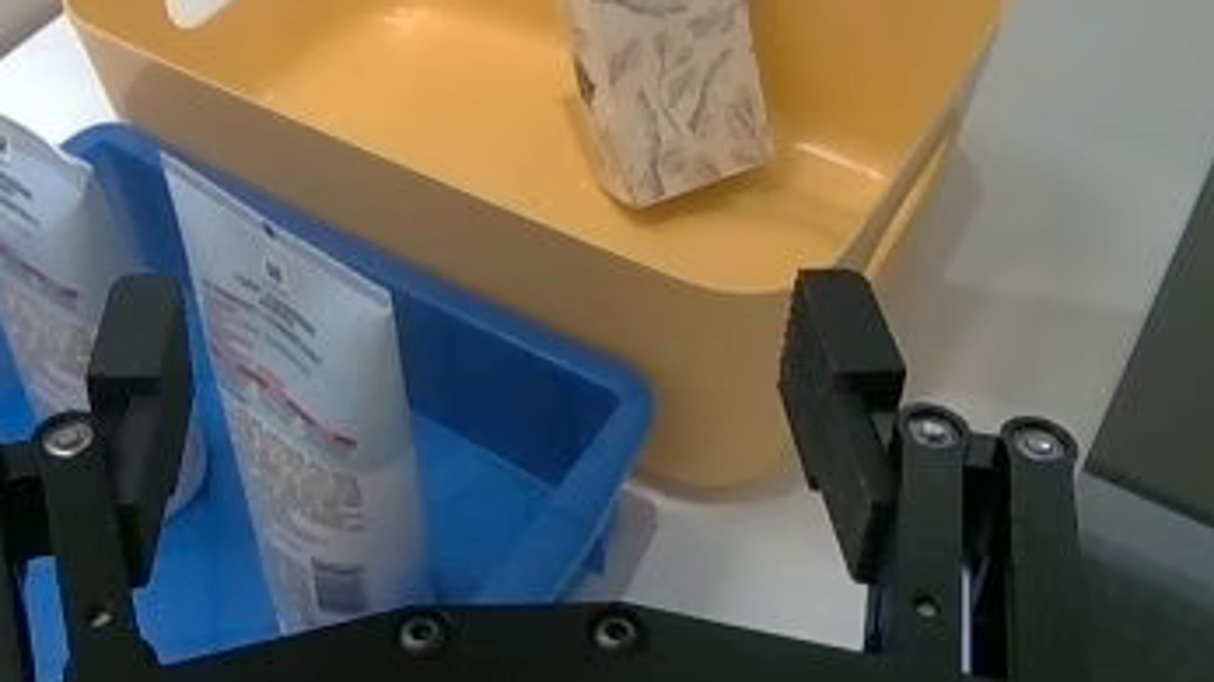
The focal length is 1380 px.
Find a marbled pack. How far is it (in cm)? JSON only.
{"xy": [662, 71], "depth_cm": 51.4}
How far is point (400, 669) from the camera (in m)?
0.120
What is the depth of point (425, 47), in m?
0.656
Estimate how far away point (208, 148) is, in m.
0.502
